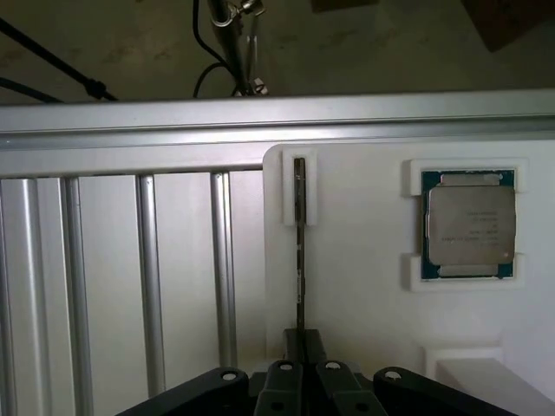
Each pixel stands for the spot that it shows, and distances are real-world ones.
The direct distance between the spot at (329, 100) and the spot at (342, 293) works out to 10 centimeters.
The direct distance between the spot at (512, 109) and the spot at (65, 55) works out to 119 centimeters.
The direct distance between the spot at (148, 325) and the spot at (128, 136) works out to 10 centimeters.
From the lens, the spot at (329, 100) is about 18 centimeters away.
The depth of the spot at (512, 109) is 18 centimeters.
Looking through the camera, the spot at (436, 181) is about 16 centimeters away.
